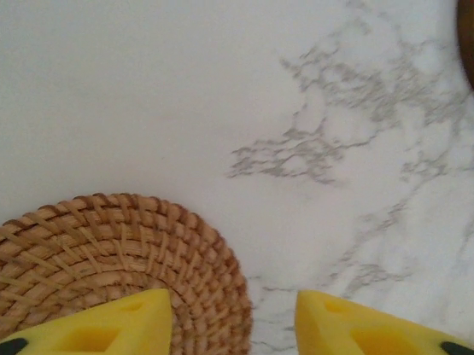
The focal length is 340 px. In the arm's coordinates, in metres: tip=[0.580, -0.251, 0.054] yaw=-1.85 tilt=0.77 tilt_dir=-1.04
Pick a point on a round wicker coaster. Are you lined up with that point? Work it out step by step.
Round wicker coaster: at (80, 253)
Spot straight below the gripper: (188, 286)
Offset right in the picture: about -0.036 m
Offset up in the picture: about 0.014 m
Picture right, in the arm's axes = (cos(yaw), sin(yaw)) = (cos(-1.85), sin(-1.85)) = (-0.276, -0.961)
Picture up, in the arm's axes = (-sin(yaw), cos(yaw)) = (0.961, -0.276)
Move = offset right * picture right + offset up * picture up = -0.036 * (-0.276, -0.961) + 0.014 * (0.961, -0.276) = (0.023, 0.031) m
New position = tip + move = (0.580, -0.251) + (0.023, 0.031) = (0.603, -0.220) m
Distance to move = sqrt(0.023^2 + 0.031^2) = 0.039 m
Lined up (within 0.02 m)? 0.039 >= 0.02, so no
